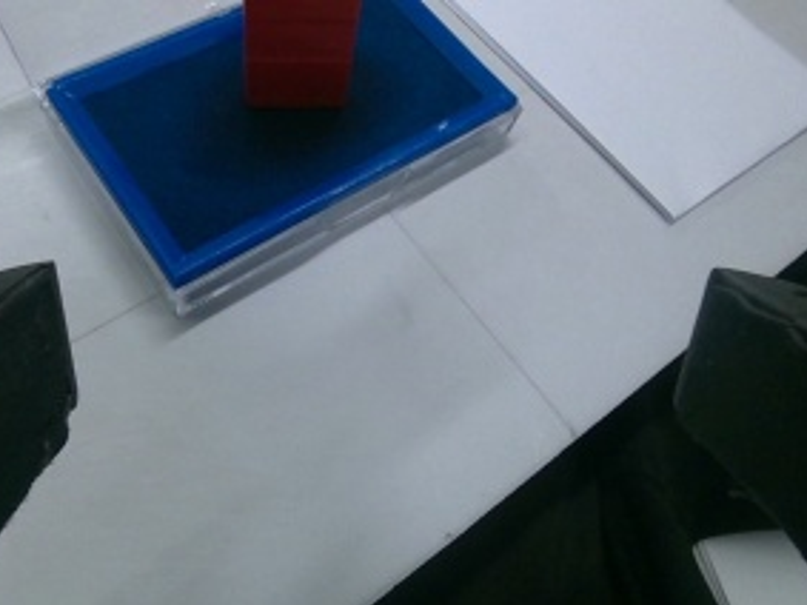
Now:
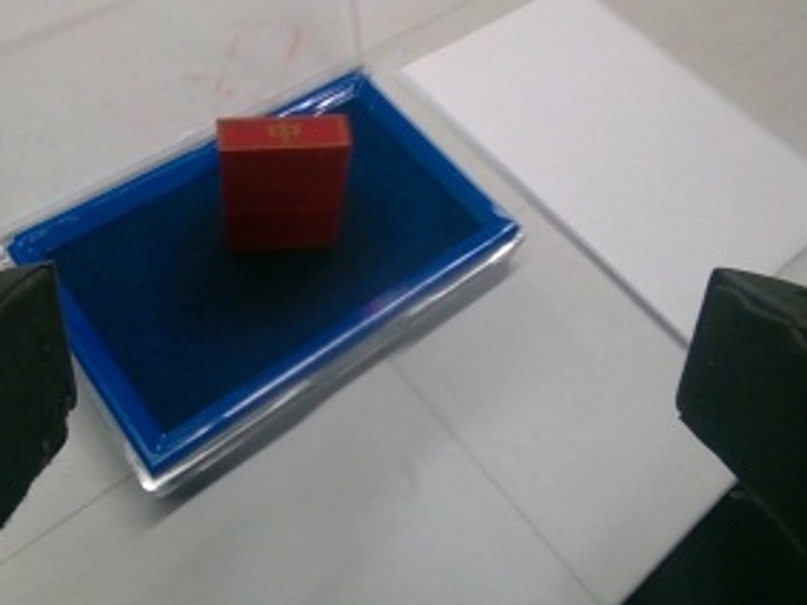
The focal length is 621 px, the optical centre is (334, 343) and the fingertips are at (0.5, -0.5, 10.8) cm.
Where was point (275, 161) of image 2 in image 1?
[294, 7]
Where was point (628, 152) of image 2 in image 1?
[629, 46]
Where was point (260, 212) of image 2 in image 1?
[278, 62]
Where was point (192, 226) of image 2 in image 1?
[215, 83]
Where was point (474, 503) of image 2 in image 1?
[463, 338]
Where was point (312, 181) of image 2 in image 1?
[327, 27]
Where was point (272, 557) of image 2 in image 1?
[279, 371]
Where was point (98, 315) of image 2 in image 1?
[128, 153]
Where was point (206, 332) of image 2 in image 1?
[225, 173]
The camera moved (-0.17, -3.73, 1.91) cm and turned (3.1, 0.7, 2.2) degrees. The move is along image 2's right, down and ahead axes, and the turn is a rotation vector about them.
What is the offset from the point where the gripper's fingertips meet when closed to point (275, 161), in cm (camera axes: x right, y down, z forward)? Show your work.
In image 1: (294, 7)
Lens distortion: small
Corrected for the turn = (294, 7) rotated by (-3.1, -0.7, -2.2) degrees = (276, 51)
Parallax in y = 51 - 161 = -110 px
Pixels from centre = 51 - 343 = -292 px
Depth = (focal length * move down - pixels from centre * move ahead) / parallax = (621 * (-3.73) - (-292) * 1.91) / (-110) = (-2316.33 - (-557.72)) / (-110) = -1758.61 / (-110) = 16.0 cm
Right of the camera = (x - centre x) * depth / focal length = (275 - 334) * 16.0 / 621 = -1.5 cm
Down from the camera = (y - centre y) * depth / focal length = (161 - 343) * 16.0 / 621 = -4.7 cm
Offset = (right, down, depth) - fingertips = (-1.5, -4.7, 16.0) - (0.5, -0.5, 10.8) = (-2.0, -4.2, 5.2) cm
Between the fingers? no
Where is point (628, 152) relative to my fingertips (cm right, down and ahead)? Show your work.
In image 1: (629, 46)
Lens distortion: small
Corrected for the turn = (629, 46) rotated by (-3.1, -0.7, -2.2) degrees = (602, 77)
Parallax in y = 77 - 152 = -75 px
Pixels from centre = 77 - 343 = -266 px
Depth = (focal length * move down - pixels from centre * move ahead) / parallax = (621 * (-3.73) - (-266) * 1.91) / (-75) = (-2316.33 - (-508.06)) / (-75) = -1808.27 / (-75) = 24.1 cm
Right of the camera = (x - centre x) * depth / focal length = (628 - 334) * 24.1 / 621 = 11.4 cm
Down from the camera = (y - centre y) * depth / focal length = (152 - 343) * 24.1 / 621 = -7.4 cm
Offset = (right, down, depth) - fingertips = (11.4, -7.4, 24.1) - (0.5, -0.5, 10.8) = (10.9, -6.9, 13.3) cm
Between the fingers? no
